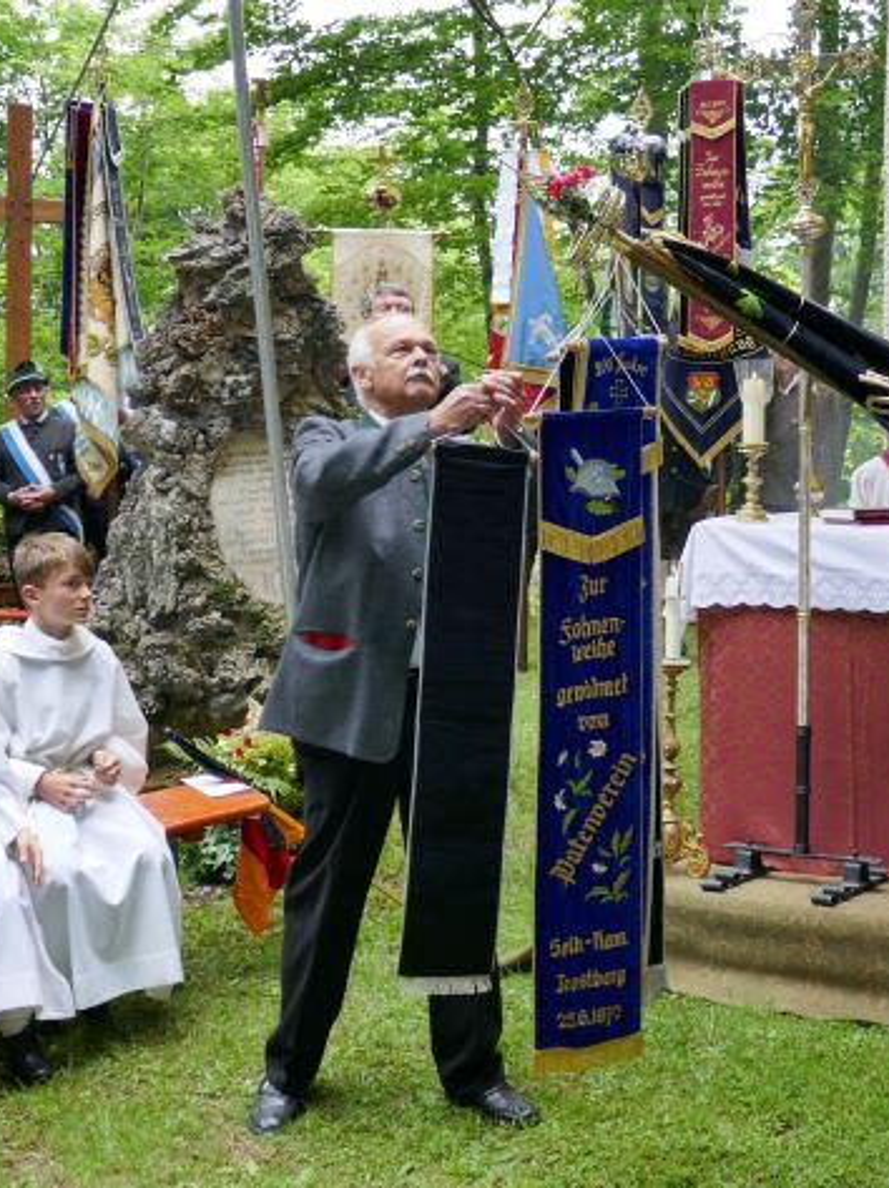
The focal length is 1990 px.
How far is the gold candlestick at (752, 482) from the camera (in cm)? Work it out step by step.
Endpoints: (752, 443), (751, 522)
True size ≈ 27.2 cm
Size in pixels = √((752 − 751)² + (522 − 443)²) = 79 px
Depth = focal length × true size ÷ size in pixels = 1990 × 27.2 ÷ 79 = 685.2 cm
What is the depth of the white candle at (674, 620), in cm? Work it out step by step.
Endpoints: (674, 569), (674, 661)
True size ≈ 31.9 cm
Size in pixels = 661 − 569 = 92 px
Depth = focal length × true size ÷ size in pixels = 1990 × 31.9 ÷ 92 = 690.0 cm
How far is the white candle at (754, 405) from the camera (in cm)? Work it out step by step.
Endpoints: (755, 373), (755, 445)
True size ≈ 23.9 cm
Size in pixels = 445 − 373 = 72 px
Depth = focal length × true size ÷ size in pixels = 1990 × 23.9 ÷ 72 = 660.6 cm
